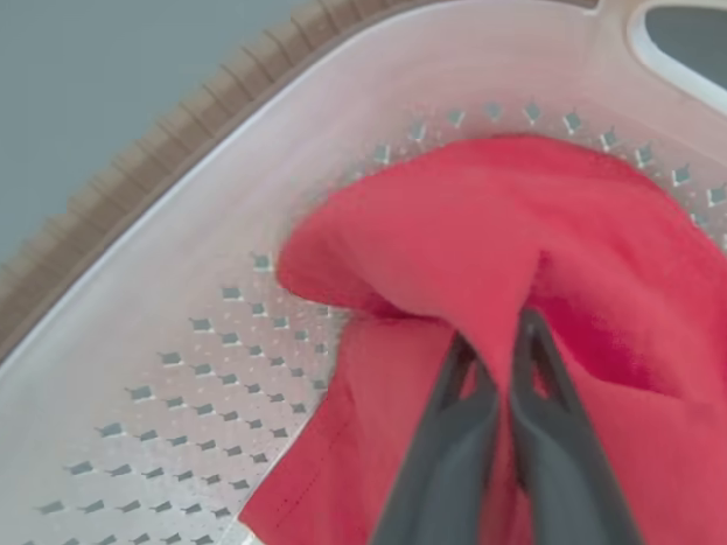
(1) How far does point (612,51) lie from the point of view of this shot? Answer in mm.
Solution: 136 mm
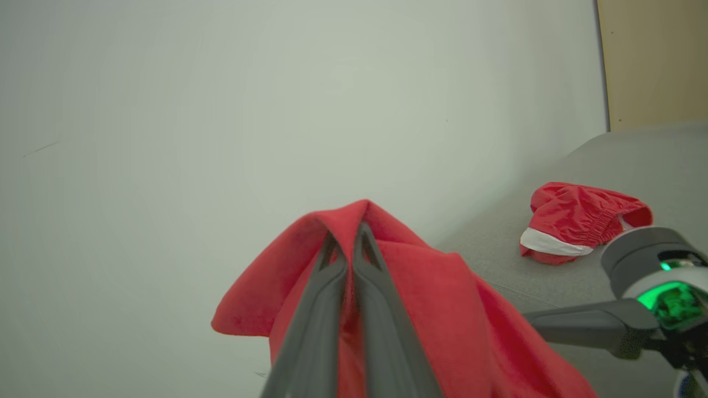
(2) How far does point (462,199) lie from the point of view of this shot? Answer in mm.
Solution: 1014 mm
